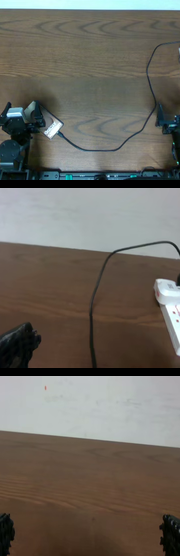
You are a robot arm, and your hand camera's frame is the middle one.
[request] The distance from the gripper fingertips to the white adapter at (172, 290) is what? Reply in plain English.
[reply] It's 27.7 centimeters.
